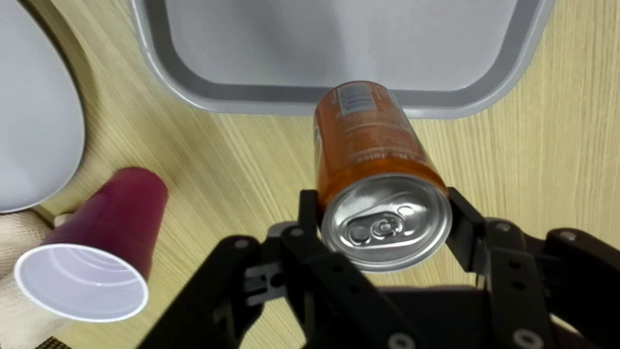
The distance from the camera to the orange soda can at column 367, row 136 comes out to 15.8 cm.
In camera coordinates, pixel column 555, row 151 has a depth of 35.9 cm.
The depth at pixel column 392, row 120 is 17.1 cm.
Pixel column 206, row 200 appears at a camera distance of 37.6 cm.
Pixel column 419, row 178 is at a depth of 13.7 cm.
Taking depth into account, the orange soda can at column 367, row 136 and pixel column 555, row 151 are 29.9 cm apart.
